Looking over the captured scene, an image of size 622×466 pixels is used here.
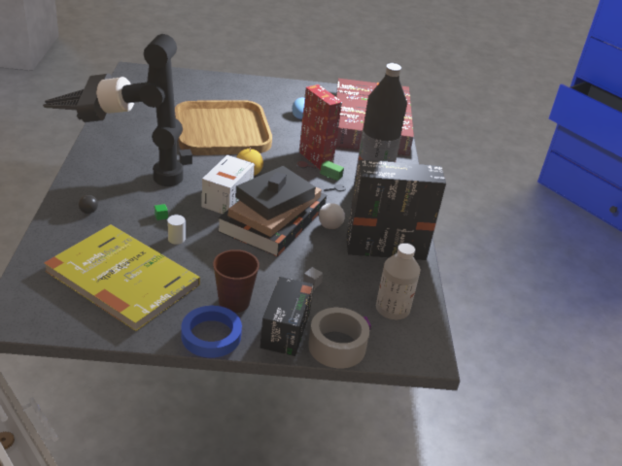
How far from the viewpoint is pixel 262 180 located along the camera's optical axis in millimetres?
1564

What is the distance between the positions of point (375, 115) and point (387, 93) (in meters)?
0.053

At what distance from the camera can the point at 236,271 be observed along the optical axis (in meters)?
1.377

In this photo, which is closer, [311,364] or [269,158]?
[311,364]

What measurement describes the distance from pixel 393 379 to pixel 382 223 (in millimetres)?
340

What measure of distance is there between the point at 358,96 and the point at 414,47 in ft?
7.375

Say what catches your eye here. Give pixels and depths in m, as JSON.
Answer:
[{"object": "block", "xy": [331, 170], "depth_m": 1.745}]

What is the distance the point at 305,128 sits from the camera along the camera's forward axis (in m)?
1.785

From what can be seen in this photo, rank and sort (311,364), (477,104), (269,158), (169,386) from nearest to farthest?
(311,364), (269,158), (169,386), (477,104)

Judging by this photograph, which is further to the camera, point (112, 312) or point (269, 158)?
point (269, 158)

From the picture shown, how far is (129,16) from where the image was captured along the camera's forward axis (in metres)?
4.032

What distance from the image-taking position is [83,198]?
1530 mm

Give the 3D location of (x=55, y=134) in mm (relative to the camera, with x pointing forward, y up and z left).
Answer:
(2977, 401, 1036)

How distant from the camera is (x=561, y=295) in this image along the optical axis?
8.158ft

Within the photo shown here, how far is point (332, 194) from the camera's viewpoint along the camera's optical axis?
1.705 metres

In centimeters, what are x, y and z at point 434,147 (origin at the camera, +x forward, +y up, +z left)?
(321.3, 37.7, -54.3)

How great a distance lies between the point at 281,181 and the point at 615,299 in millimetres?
1507

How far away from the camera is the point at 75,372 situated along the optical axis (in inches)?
79.10
